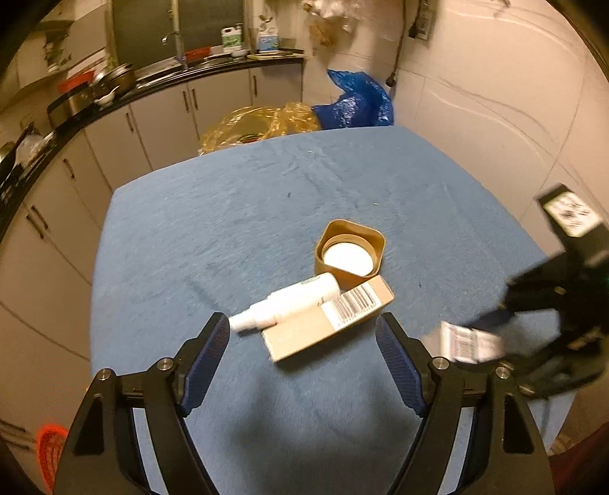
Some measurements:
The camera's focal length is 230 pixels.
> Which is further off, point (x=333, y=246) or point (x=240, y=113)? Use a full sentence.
In terms of distance to the camera, between point (x=333, y=246) and point (x=240, y=113) the larger belongs to point (x=240, y=113).
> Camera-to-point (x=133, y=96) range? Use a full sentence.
Point (x=133, y=96) has a depth from the camera of 83.0 cm.
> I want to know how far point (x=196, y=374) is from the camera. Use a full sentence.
The distance from the camera to point (x=196, y=374) comes out to 7.2 cm.
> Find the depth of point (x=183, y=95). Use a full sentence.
Seen from the camera, point (x=183, y=95) lies at a depth of 98.0 cm.
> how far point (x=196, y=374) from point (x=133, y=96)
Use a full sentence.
A string stretched from point (x=196, y=374) to point (x=133, y=96) would measure 150.8 cm.
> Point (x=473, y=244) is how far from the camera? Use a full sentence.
The estimated depth of point (x=473, y=244) from the camera is 26.7 cm.
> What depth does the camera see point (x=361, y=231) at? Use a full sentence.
The scene depth at point (x=361, y=231) is 24.3 cm.
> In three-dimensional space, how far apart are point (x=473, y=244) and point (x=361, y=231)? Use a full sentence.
Between point (x=473, y=244) and point (x=361, y=231), the distance is 18.3 cm.
